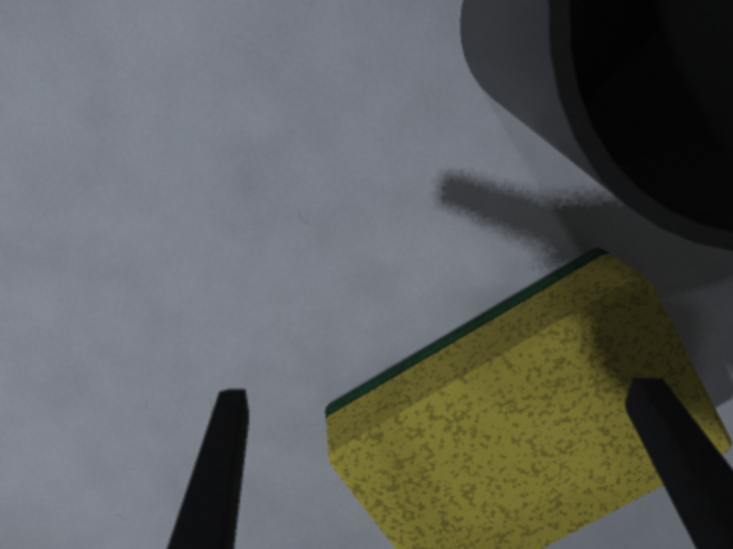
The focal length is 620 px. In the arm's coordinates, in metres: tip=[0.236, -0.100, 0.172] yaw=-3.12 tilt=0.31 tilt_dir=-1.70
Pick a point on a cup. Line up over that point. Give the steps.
Cup: at (660, 47)
Where the gripper would land: (370, 230)
Offset right in the picture ≈ 0.079 m
Offset up in the picture ≈ 0.052 m
Picture right, in the arm's axes = (cos(yaw), sin(yaw)) = (cos(-3.12), sin(-3.12)) = (-1.000, -0.022)
Picture up, in the arm's axes = (-sin(yaw), cos(yaw)) = (0.022, -1.000)
Move = offset right × picture right + offset up × picture up = 0.079 × (-1.000, -0.022) + 0.052 × (0.022, -1.000) = (-0.078, -0.054) m
Target = tip + move = (0.236, -0.100) + (-0.078, -0.054) = (0.158, -0.154) m
Distance to move = √((-0.078)² + (-0.054)²) = 0.095 m
Lined up before the move (within 0.02 m)? 0.095 ≥ 0.02, so no
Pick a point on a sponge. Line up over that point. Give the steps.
Sponge: at (514, 423)
Where the gripper would land: (370, 230)
Offset right in the picture ≈ 0.040 m
Offset up in the picture ≈ -0.054 m
Picture right, in the arm's axes = (cos(yaw), sin(yaw)) = (cos(-3.12), sin(-3.12)) = (-1.000, -0.022)
Picture up, in the arm's axes = (-sin(yaw), cos(yaw)) = (0.022, -1.000)
Move = offset right × picture right + offset up × picture up = 0.040 × (-1.000, -0.022) + (-0.054) × (0.022, -1.000) = (-0.041, 0.053) m
Target = tip + move = (0.236, -0.100) + (-0.041, 0.053) = (0.195, -0.047) m
Distance to move = √((-0.041)² + 0.053²) = 0.067 m
Lined up before the move (within 0.02 m)? 0.067 ≥ 0.02, so no
